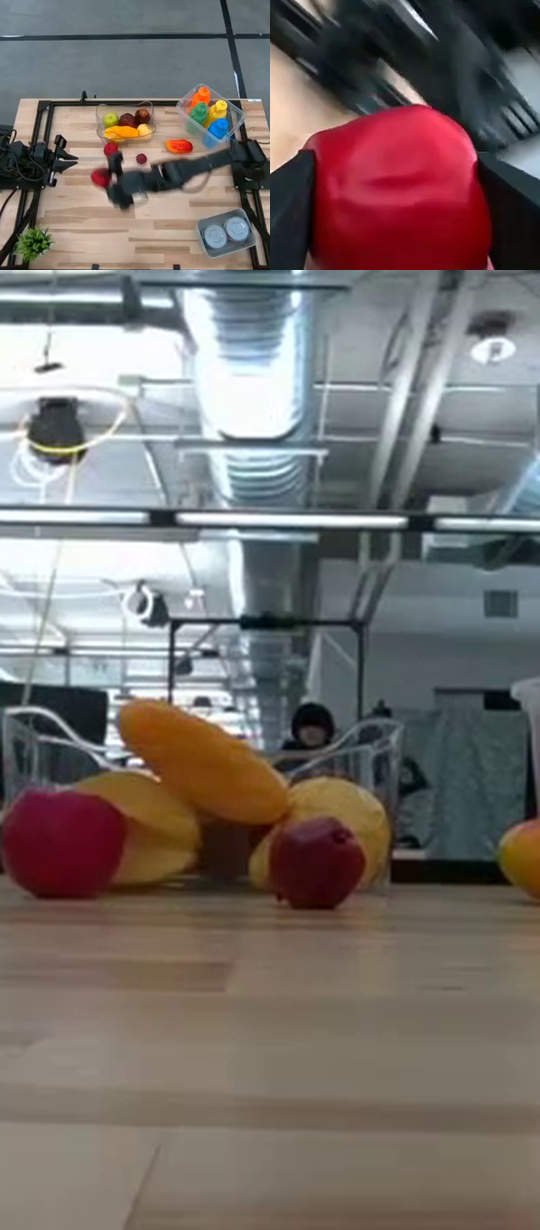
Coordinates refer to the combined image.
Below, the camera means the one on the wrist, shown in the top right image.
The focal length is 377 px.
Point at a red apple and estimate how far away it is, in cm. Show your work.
Pixel: (400, 205)
Edges: (314, 206), (487, 206)
Size in the image = 487 - 314 = 173 px
True size ≈ 4.3 cm
Depth = focal length * true size / size in the image = 377 * 4.3 / 173 = 9.4 cm
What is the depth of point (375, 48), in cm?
48.3
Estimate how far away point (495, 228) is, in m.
0.088
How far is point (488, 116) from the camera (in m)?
0.263
